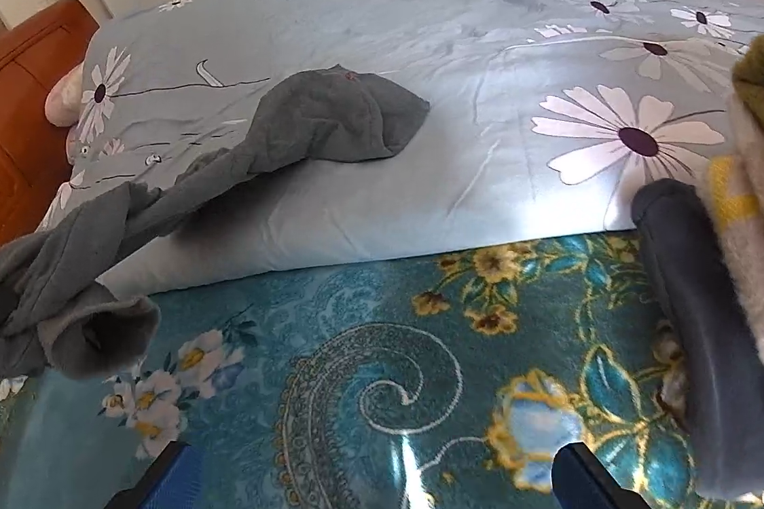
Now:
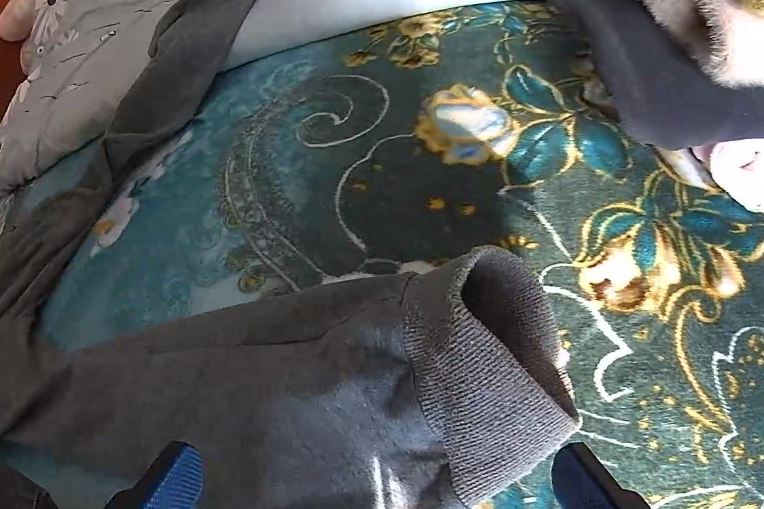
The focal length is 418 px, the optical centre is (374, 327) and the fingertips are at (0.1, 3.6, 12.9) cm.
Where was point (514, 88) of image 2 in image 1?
[593, 382]
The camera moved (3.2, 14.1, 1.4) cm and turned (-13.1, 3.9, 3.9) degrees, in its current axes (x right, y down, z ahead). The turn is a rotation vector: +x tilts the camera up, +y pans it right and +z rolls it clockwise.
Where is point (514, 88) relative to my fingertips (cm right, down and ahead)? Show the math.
In image 1: (593, 382)
Lens distortion: too large to triangulate
Depth by eye ≈ 25.5 cm
Right of the camera ≈ 10.1 cm
Down from the camera ≈ -17.3 cm
From the fingertips = (right, down, depth) − fingertips = (10.1, -17.3, 25.5) − (0.1, 3.6, 12.9) = (10.0, -20.9, 12.6) cm
Would closing now pinch that exact spot? no
